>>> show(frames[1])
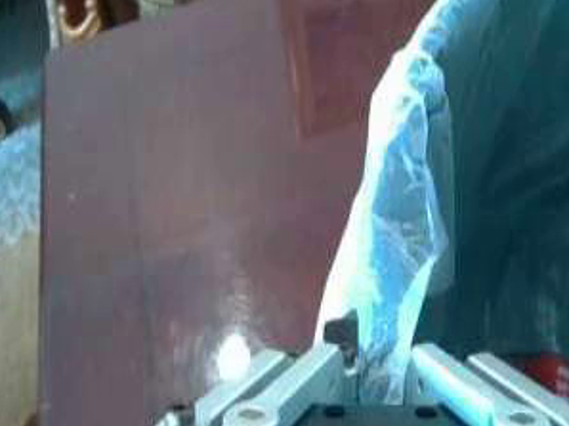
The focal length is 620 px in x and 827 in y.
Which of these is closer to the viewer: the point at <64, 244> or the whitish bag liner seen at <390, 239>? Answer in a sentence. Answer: Checking the point at <64, 244> against the whitish bag liner seen at <390, 239>, the one with less depth is the whitish bag liner seen at <390, 239>.
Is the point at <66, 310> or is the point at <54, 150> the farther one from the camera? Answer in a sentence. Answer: In this photo, of the point at <66, 310> and the point at <54, 150>, the more distant one is the point at <54, 150>.
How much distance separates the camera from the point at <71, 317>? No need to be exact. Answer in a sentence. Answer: The range from the camera to the point at <71, 317> is 610 millimetres.
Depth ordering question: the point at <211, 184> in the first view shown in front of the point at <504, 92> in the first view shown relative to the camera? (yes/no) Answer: No
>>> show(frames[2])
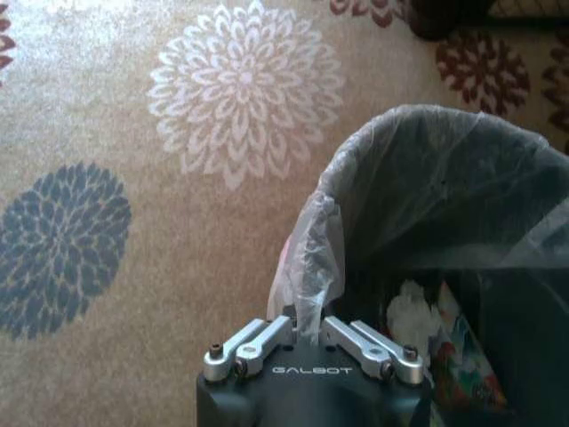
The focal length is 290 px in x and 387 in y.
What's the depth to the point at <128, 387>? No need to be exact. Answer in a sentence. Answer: The distance from the camera to the point at <128, 387> is 426 millimetres.
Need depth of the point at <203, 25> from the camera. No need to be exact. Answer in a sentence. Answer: By my estimate, the point at <203, 25> is 716 millimetres from the camera.
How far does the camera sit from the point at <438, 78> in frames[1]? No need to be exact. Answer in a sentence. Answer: Looking through the camera, the point at <438, 78> in frames[1] is about 199 millimetres away.
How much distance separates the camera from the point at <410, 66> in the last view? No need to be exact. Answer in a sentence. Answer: The camera is separated from the point at <410, 66> in the last view by 665 millimetres.
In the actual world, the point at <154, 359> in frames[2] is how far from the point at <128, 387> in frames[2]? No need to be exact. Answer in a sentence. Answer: The Euclidean distance from the point at <154, 359> in frames[2] to the point at <128, 387> in frames[2] measures 45 millimetres.
